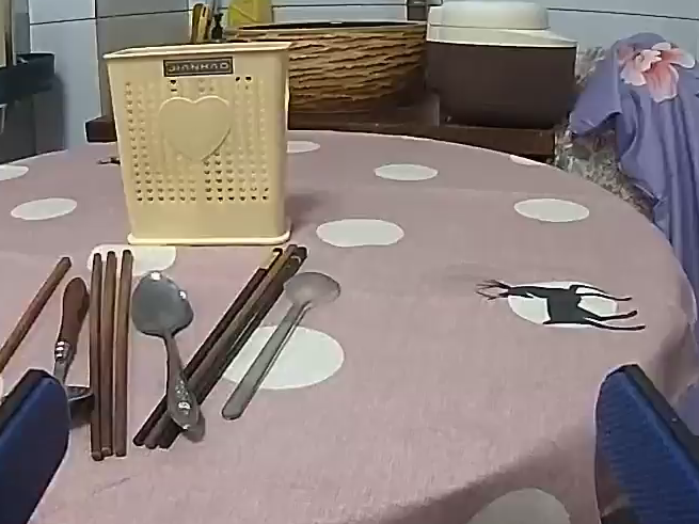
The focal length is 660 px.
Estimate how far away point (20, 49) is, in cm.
112.9
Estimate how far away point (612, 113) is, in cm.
87.2
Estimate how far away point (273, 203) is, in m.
0.510
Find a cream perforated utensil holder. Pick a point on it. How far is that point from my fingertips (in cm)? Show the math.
Where the fingertips would meet: at (336, 367), depth ≈ 12.9 cm
Cream perforated utensil holder: at (201, 115), depth ≈ 48.6 cm
Ahead = object depth − fingertip depth = 48.6 − 12.9 = 35.7 cm
Right of the fingertips ≈ -9.8 cm
Down from the fingertips ≈ -9.0 cm
Total distance = √(ahead² + right² + down²) = √(35.7² + (-9.8)² + (-9.0)²) = 38.1 cm
